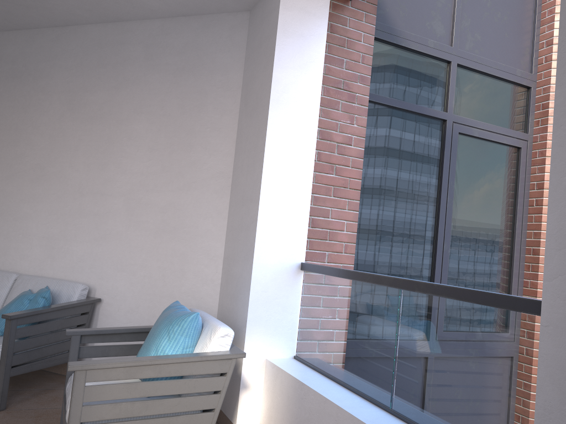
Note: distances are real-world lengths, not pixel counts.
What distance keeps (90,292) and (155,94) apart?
1.65 meters

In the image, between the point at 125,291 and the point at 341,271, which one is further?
the point at 125,291

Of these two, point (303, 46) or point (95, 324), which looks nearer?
point (303, 46)

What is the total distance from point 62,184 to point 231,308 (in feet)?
6.36

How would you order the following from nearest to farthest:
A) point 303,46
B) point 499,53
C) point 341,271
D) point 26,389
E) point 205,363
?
point 205,363
point 341,271
point 303,46
point 26,389
point 499,53

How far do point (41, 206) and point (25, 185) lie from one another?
0.87ft

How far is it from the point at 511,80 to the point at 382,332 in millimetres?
3071

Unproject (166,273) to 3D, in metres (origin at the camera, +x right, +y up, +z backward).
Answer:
(-0.87, -0.46, -3.66)

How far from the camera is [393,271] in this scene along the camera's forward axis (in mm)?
3781

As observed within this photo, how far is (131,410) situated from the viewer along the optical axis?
220 centimetres

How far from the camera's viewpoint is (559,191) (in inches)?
47.0

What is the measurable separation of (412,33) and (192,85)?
69.9 inches

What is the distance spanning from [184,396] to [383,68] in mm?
2760

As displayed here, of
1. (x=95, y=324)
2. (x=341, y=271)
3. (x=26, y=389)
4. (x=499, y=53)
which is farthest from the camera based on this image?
(x=499, y=53)

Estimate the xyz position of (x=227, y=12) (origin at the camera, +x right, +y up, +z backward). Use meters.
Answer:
(-0.42, 1.50, -3.69)

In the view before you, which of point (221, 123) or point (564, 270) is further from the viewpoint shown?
point (221, 123)

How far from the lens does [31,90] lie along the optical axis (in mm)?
4319

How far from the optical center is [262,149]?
10.0 ft

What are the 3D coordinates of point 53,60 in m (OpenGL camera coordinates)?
(-1.99, 1.32, -4.26)

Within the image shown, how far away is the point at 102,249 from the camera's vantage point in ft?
12.7

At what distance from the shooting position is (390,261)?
3771 mm

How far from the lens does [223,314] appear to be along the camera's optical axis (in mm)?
3354

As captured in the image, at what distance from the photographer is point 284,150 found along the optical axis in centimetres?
308
